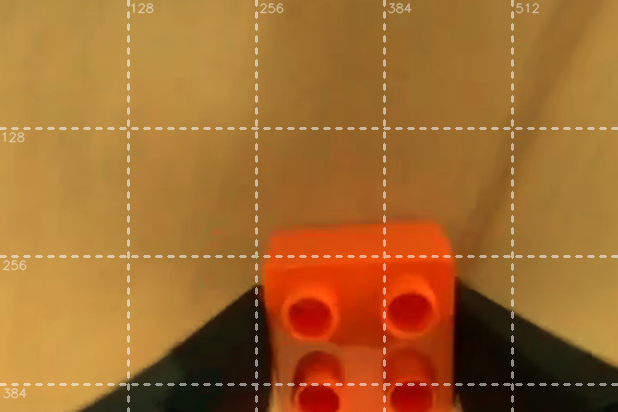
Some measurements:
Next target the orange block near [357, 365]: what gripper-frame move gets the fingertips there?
2 mm left; 0 mm down; 17 mm back
